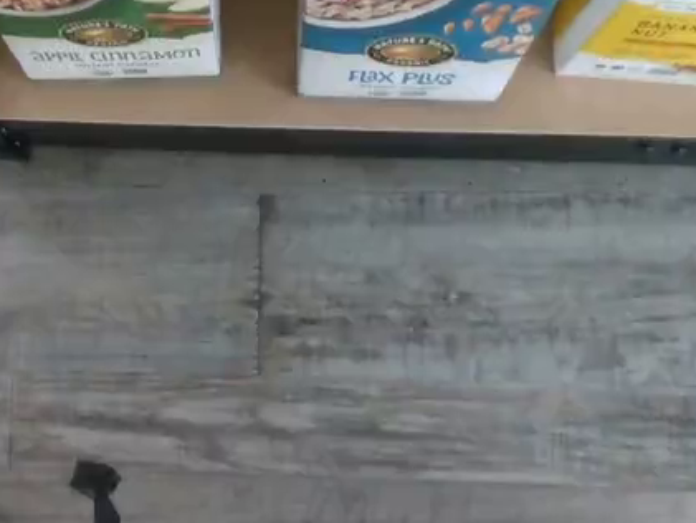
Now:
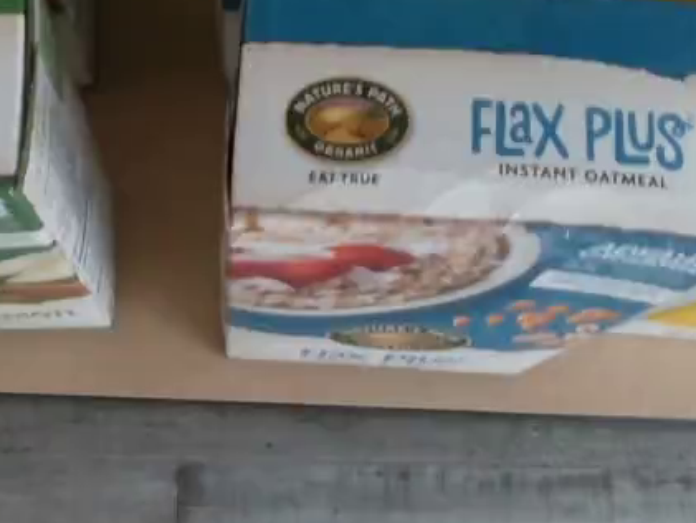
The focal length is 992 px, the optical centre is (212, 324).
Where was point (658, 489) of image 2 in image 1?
[603, 206]
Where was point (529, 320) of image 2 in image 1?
[489, 23]
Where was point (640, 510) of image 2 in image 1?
[589, 222]
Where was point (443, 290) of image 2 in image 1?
out of view
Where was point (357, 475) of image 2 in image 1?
[387, 201]
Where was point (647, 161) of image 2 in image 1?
out of view
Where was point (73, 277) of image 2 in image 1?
[208, 8]
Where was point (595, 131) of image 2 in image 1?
out of view
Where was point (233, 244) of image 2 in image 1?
out of view
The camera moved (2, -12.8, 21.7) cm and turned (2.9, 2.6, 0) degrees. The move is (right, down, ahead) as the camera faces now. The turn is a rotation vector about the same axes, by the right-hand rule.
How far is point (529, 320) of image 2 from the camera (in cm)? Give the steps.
In image 1: (489, 23)
Lens distortion: small
Corrected for the turn = (489, 23) rotated by (-2.9, -2.6, 0) degrees = (438, 80)
Shift in y = 80 - 320 = -240 px
Pixels from centre = 80 - 324 = -244 px
Depth = (focal length * move down - pixels from centre * move ahead) / shift = (992 * (-12.8) - (-244) * 21.7) / (-240) = (-12697.6 - (-5294.8)) / (-240) = -7402.8 / (-240) = 30.8 cm
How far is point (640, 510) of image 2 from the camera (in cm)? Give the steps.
In image 1: (589, 222)
Lens distortion: small
Corrected for the turn = (589, 222) rotated by (-2.9, -2.6, 0) degrees = (537, 274)
Shift in y = 274 - 510 = -236 px
Pixels from centre = 274 - 324 = -50 px
Depth = (focal length * move down - pixels from centre * move ahead) / shift = (992 * (-12.8) - (-50) * 21.7) / (-236) = (-12697.6 - (-1085)) / (-236) = -11612.6 / (-236) = 49.2 cm
